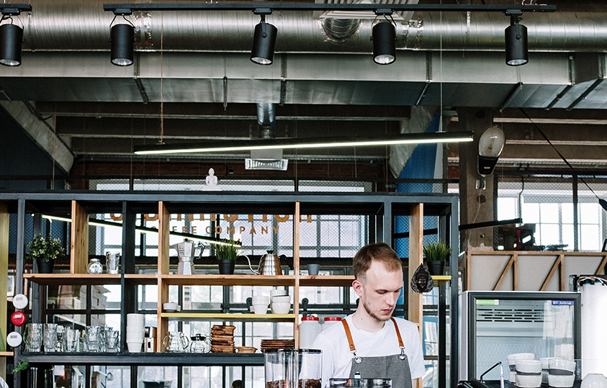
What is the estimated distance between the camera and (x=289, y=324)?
34.1ft

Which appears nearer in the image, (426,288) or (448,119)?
(426,288)

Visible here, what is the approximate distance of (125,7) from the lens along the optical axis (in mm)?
4302

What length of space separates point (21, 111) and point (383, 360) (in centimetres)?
817

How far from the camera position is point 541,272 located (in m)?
7.51

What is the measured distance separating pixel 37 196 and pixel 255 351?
6.41 feet

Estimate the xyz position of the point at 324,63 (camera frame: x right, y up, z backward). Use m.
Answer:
(0.19, 1.20, -6.45)

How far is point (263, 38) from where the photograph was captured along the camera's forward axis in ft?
15.1

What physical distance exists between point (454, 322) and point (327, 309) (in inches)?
193

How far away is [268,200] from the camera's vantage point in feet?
16.7

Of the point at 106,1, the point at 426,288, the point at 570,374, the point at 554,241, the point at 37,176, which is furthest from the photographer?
the point at 554,241

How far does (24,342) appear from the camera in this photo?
5.00 metres

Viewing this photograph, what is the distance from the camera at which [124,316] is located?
4984 millimetres

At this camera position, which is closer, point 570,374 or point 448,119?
point 570,374

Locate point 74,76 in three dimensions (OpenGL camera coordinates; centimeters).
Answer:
(-209, 107, -641)

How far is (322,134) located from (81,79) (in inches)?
190

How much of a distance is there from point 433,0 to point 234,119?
3954 mm

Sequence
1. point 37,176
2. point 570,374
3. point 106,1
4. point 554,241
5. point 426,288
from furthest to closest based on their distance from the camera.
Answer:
point 554,241
point 37,176
point 106,1
point 426,288
point 570,374

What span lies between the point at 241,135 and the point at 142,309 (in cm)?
302

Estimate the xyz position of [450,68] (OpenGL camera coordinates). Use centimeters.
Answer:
(135, 116, -644)

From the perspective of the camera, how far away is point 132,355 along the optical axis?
4.95 m

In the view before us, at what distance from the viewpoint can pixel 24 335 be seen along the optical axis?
4989mm

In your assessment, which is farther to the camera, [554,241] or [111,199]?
[554,241]
